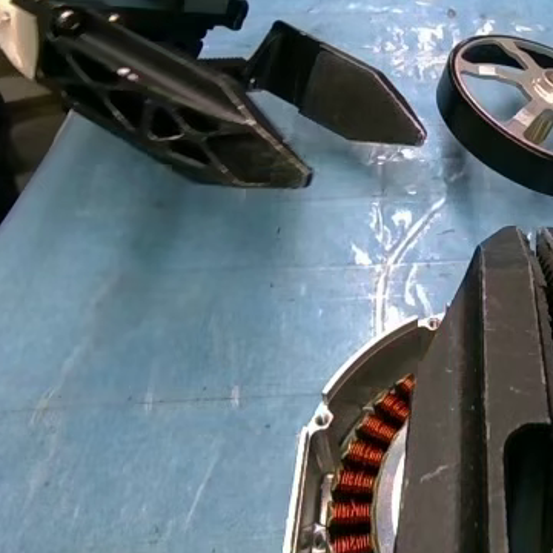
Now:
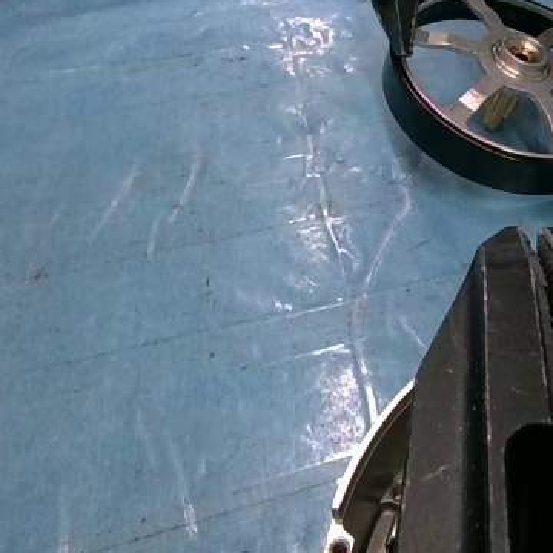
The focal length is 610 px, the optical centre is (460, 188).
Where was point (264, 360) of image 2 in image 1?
[308, 297]
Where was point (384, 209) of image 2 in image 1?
[425, 198]
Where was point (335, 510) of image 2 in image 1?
[324, 395]
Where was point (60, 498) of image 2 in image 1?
[151, 362]
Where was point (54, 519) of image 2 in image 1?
[146, 375]
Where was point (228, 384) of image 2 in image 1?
[278, 309]
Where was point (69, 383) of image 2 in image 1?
[169, 286]
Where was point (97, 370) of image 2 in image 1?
[189, 281]
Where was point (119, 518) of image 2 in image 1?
[187, 384]
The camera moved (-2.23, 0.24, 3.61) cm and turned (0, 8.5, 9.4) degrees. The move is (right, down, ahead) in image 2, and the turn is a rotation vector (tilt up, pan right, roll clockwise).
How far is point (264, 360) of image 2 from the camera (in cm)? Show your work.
Same point in image 1: (308, 297)
Lens distortion: small
Without the rotation = (308, 297) rotated by (0, -8.5, -9.4) degrees = (229, 334)
Shift in x = 229 - 264 = -35 px
Pixels from centre = 229 - 460 = -231 px
Depth = (focal length * move right - pixels from centre * move ahead) / shift = (610 * (-2.23) - (-231) * 3.61) / (-35) = (-1360.3 - (-833.91)) / (-35) = -526.39 / (-35) = 15.0 cm
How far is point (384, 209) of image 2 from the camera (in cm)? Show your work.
Same point in image 1: (425, 198)
Lens distortion: small
Without the rotation = (425, 198) rotated by (0, -8.5, -9.4) degrees = (335, 211)
Shift in x = 335 - 384 = -49 px
Pixels from centre = 335 - 460 = -125 px
Depth = (focal length * move right - pixels from centre * move ahead) / shift = (610 * (-2.23) - (-125) * 3.61) / (-49) = (-1360.3 - (-451.25)) / (-49) = -909.05 / (-49) = 18.6 cm
